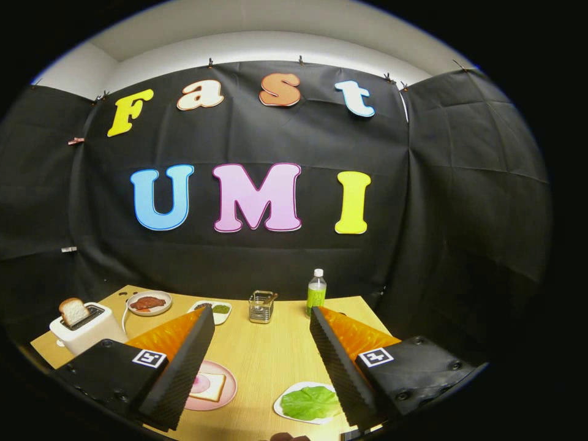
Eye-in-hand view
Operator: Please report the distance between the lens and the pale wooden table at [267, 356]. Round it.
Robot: 17 in.
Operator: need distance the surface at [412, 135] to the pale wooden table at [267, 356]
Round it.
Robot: 49 in.
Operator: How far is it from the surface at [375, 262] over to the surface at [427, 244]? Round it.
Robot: 11 in.
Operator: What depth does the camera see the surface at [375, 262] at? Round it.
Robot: 36 in.
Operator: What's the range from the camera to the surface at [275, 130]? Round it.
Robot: 30 in.
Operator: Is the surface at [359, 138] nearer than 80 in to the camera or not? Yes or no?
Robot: Yes.
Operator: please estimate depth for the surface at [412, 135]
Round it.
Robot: 33 in.
